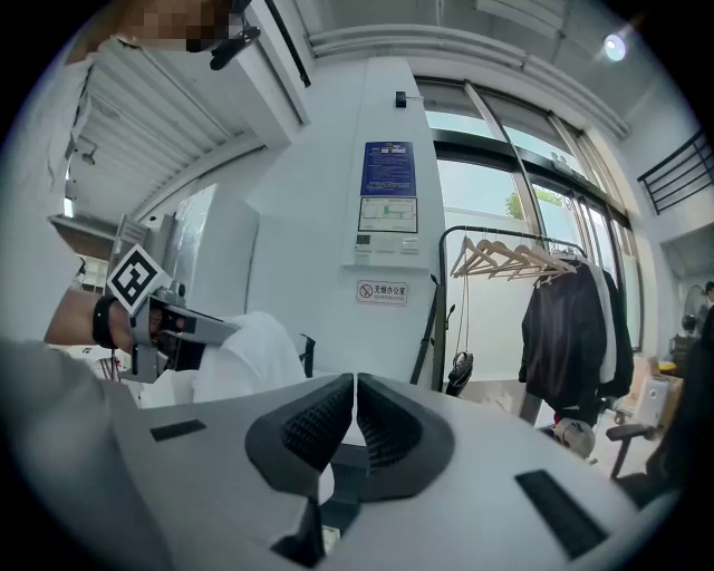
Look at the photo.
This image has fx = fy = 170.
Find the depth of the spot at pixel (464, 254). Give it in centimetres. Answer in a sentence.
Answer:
Measured from the camera, the spot at pixel (464, 254) is 76.1 cm away.
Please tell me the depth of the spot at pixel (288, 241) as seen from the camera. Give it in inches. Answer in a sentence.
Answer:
Looking through the camera, the spot at pixel (288, 241) is about 37.1 in away.
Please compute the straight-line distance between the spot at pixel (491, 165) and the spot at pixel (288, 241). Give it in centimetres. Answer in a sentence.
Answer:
The spot at pixel (491, 165) and the spot at pixel (288, 241) sit about 190.5 cm from each other.
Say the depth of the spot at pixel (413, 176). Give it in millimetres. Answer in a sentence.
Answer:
The depth of the spot at pixel (413, 176) is 831 mm.
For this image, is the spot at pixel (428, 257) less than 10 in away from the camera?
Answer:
Nope
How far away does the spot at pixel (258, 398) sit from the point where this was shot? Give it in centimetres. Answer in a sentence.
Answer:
The spot at pixel (258, 398) is at a depth of 6.8 cm.
